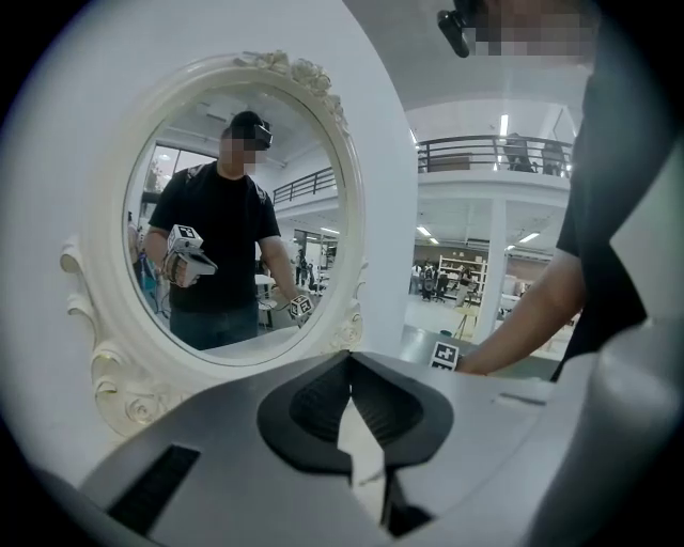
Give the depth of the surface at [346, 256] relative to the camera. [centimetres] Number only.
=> 46.1
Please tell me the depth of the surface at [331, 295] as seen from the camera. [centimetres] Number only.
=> 44.8
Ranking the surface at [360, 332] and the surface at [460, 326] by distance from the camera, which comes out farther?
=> surface at [460, 326]
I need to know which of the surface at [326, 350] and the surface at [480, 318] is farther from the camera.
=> surface at [480, 318]
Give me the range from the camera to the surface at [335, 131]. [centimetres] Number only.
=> 32.2
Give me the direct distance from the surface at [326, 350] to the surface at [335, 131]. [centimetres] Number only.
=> 57.6
